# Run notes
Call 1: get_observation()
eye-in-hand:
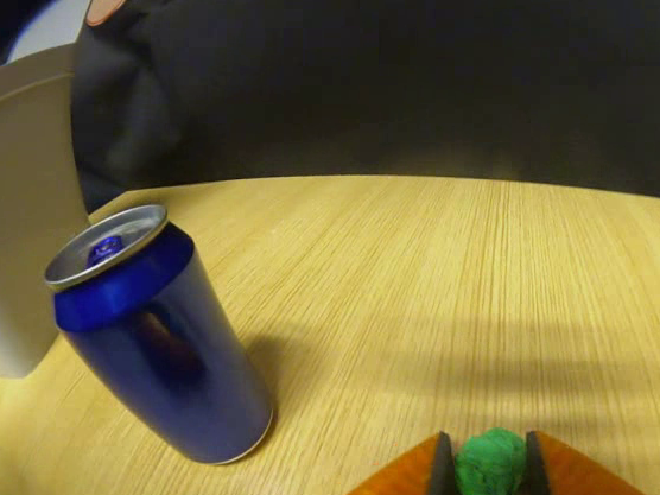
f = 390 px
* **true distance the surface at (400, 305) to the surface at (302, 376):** 9.8 centimeters
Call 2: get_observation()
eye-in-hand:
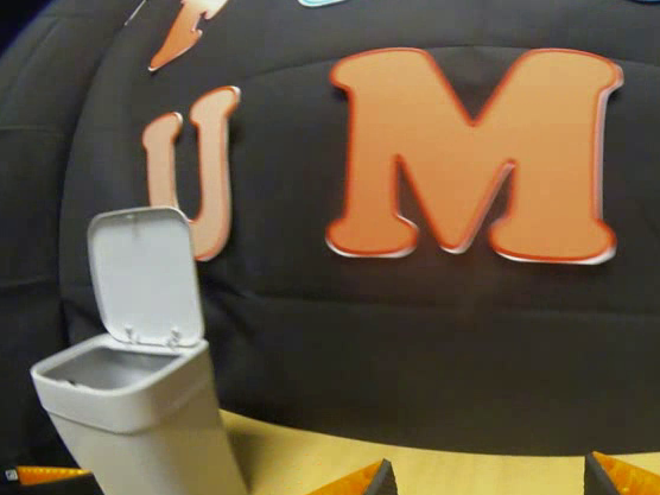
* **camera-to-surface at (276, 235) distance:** 55.5 centimeters
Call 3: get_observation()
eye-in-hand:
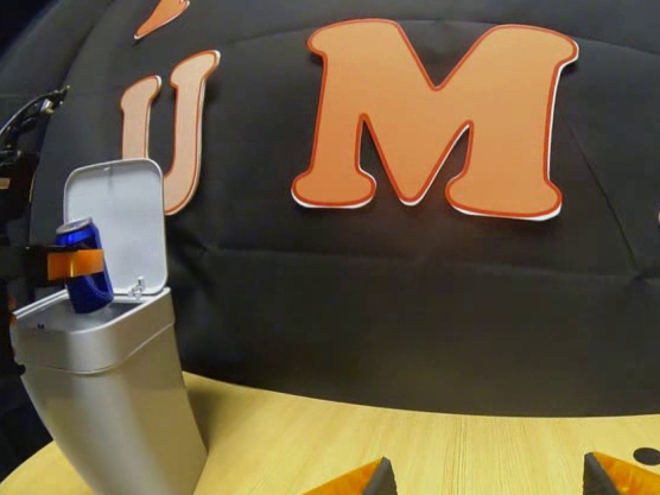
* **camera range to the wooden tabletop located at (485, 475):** 38.7 centimeters
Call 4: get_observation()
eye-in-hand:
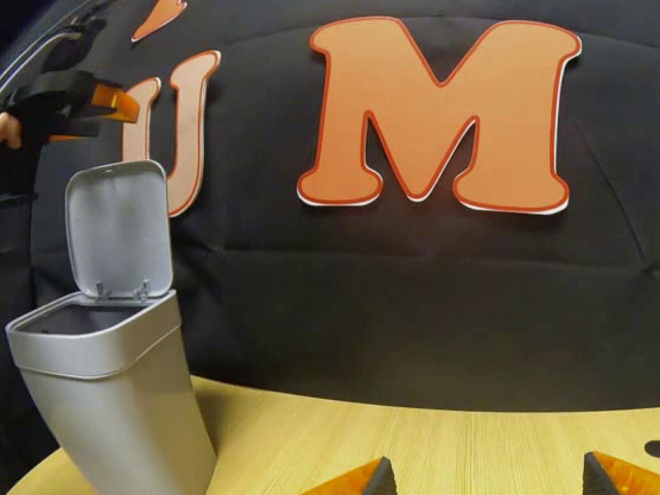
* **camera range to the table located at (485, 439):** 45.8 centimeters
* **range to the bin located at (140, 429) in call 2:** 30.0 centimeters
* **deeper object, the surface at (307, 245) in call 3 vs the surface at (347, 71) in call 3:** the surface at (307, 245) in call 3
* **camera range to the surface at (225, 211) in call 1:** 55.4 centimeters
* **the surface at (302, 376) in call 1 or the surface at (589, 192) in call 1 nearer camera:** the surface at (302, 376) in call 1
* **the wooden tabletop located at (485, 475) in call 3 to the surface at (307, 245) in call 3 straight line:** 42.9 centimeters
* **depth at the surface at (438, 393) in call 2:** 48.7 centimeters
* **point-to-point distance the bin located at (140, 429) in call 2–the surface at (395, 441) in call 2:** 40.6 centimeters
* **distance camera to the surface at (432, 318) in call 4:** 51.8 centimeters
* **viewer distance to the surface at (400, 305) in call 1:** 28.9 centimeters
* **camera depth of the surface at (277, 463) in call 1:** 18.5 centimeters
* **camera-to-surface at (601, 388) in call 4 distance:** 45.3 centimeters
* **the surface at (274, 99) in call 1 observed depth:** 55.8 centimeters
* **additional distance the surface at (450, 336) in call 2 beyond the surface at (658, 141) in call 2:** 14.5 centimeters
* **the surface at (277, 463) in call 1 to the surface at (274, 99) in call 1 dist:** 53.9 centimeters
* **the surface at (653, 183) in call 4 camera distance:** 37.2 centimeters
